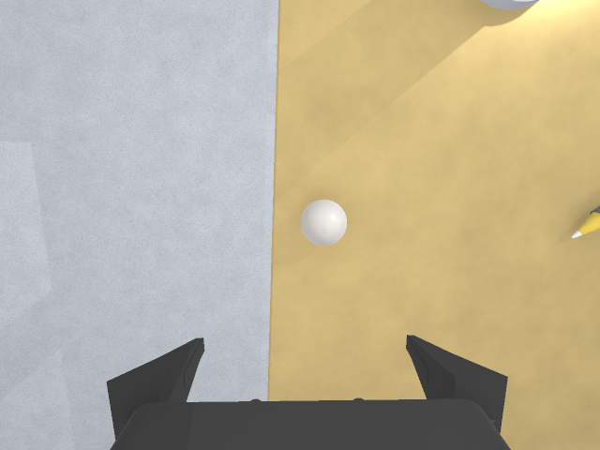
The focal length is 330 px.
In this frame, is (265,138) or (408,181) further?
(265,138)

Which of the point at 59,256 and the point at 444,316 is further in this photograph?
the point at 59,256

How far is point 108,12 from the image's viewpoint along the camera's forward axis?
2.757 ft

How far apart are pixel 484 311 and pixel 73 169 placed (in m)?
1.041

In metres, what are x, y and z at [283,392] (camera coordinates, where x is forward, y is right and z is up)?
(0.351, -0.017, -0.176)

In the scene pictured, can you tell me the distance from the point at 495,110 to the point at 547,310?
20.9cm

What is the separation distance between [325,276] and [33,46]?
1.021 metres

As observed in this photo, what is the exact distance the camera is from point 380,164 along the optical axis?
29.6 centimetres

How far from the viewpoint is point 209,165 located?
940 mm

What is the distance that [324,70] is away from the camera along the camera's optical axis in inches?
10.86

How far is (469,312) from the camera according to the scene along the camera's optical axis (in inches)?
13.18

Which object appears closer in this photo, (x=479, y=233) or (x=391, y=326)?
(x=479, y=233)

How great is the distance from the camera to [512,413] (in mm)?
367

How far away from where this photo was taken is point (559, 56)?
0.279 metres

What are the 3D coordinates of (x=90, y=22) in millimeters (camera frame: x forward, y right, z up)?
(844, -531, 514)

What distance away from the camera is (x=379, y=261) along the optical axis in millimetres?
318

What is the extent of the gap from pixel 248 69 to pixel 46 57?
0.521m
